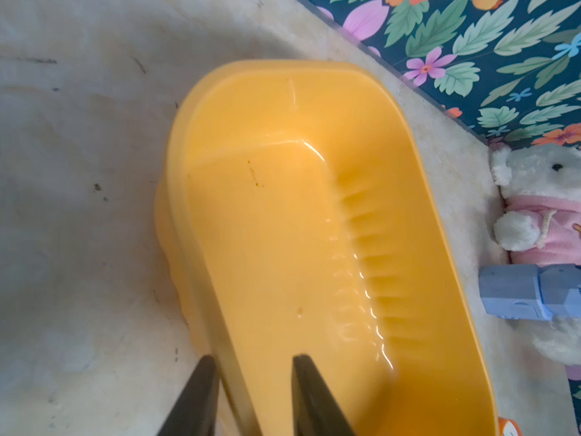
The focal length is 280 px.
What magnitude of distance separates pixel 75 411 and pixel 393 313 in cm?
19.2

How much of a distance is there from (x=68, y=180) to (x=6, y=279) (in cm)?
4.4

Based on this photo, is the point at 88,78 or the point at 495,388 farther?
the point at 495,388

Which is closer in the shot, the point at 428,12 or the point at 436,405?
the point at 436,405

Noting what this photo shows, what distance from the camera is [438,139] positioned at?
379 mm

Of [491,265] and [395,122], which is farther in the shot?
[491,265]

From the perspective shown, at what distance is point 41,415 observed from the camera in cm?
9.9

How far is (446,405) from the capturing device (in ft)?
0.63

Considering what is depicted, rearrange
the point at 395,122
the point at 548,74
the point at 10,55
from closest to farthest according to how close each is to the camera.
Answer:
the point at 10,55
the point at 395,122
the point at 548,74

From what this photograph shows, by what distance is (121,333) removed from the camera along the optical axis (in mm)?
120

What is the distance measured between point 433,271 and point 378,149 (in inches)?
3.28

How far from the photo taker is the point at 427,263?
0.19m

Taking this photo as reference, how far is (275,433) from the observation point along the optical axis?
0.08 metres

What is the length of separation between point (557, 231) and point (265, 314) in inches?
18.16

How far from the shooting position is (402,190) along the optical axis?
0.20 metres

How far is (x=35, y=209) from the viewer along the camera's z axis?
10.7 cm

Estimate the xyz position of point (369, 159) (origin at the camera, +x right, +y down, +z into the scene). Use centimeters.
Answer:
(5.4, -3.9, 20.2)

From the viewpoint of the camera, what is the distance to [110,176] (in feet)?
0.42

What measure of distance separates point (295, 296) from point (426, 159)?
0.26m

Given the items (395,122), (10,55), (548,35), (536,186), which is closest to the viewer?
(10,55)

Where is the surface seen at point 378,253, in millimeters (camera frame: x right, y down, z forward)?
(62, 24, 210)

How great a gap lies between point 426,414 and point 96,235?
0.22 meters

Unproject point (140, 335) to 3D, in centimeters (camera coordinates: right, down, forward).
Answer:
(-7.1, 5.2, 12.5)
